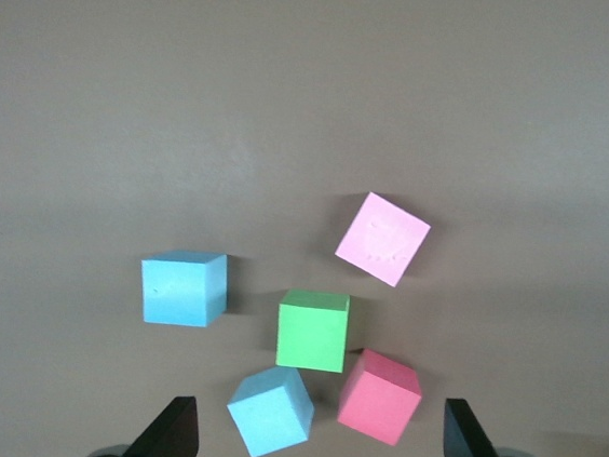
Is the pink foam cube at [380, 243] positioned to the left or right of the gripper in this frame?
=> right
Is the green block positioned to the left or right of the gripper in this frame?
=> left
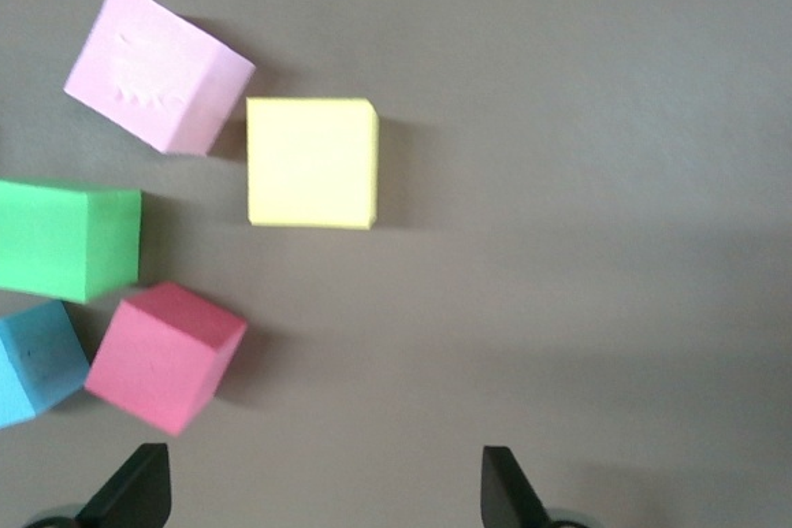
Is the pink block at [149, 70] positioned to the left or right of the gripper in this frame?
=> left
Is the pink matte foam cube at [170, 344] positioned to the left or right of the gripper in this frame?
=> left
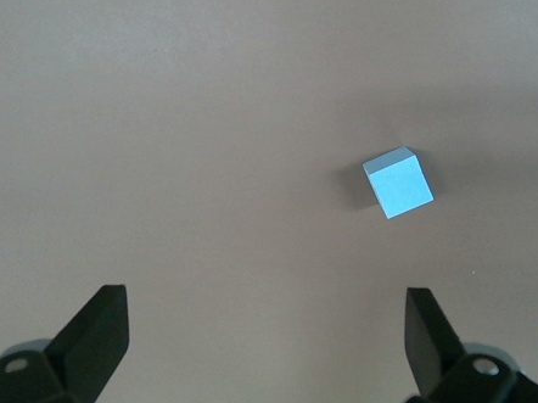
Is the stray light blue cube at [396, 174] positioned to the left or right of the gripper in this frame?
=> right
